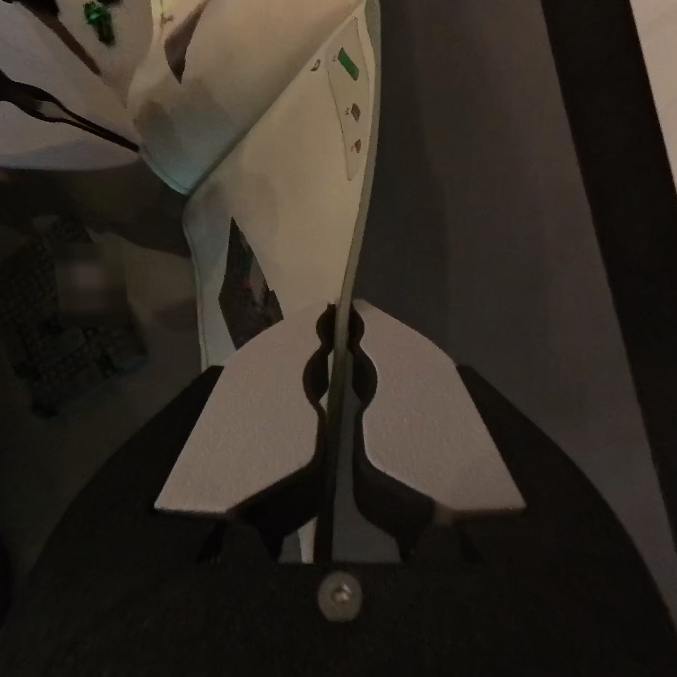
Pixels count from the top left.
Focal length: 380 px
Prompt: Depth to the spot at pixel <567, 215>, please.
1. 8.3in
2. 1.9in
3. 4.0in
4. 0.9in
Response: 1

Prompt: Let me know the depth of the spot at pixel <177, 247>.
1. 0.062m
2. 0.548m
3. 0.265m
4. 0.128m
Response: 3

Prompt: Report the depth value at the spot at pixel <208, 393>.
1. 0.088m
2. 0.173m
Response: 1

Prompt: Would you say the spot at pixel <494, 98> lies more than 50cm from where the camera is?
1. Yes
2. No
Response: 2

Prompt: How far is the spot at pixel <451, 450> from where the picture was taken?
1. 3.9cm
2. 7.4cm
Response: 2

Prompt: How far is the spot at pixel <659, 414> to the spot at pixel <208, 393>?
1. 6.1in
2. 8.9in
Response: 2

